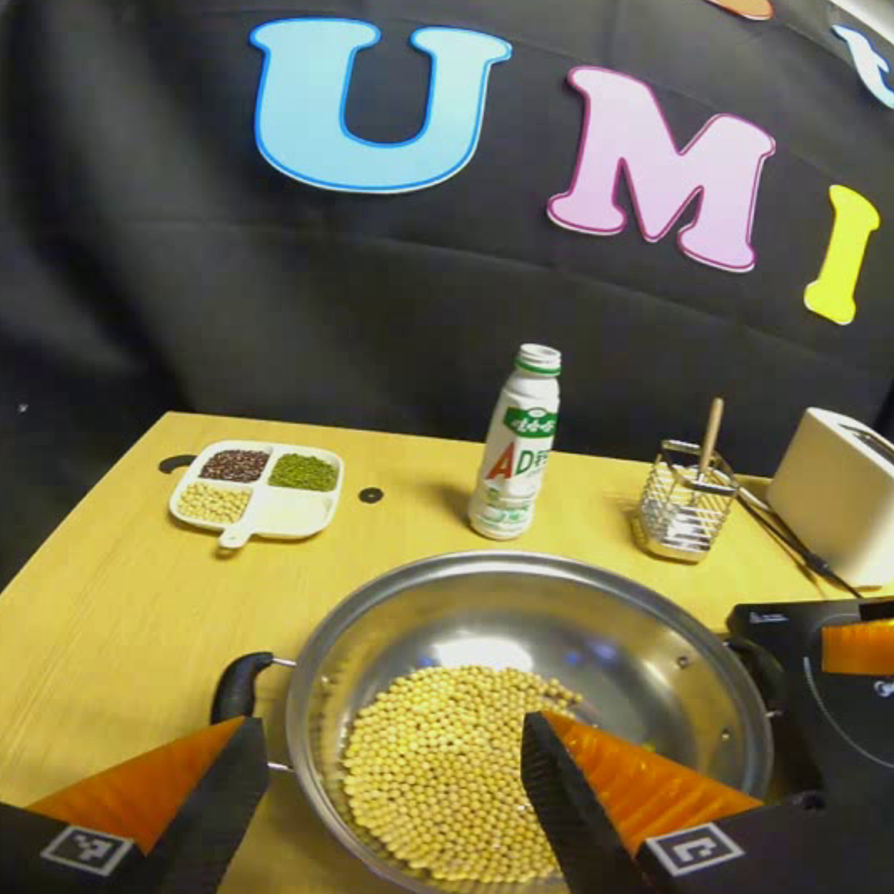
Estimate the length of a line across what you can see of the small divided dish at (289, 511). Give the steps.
True size ≈ 16.7 cm
Opposite edges: (170, 494), (339, 494)
Apparent size = 339 - 170 = 169 px
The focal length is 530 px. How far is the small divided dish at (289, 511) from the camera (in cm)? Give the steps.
Distance from the camera = focal length · true size / apparent size = 530 · 16.7 / 169 = 52.4 cm
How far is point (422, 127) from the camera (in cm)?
53.8
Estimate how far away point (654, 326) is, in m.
0.703
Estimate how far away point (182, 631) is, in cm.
36.1
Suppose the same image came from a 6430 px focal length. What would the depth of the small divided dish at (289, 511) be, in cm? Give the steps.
Distance from the camera = focal length · true size / apparent size = 6430 · 16.7 / 169 = 635.4 cm
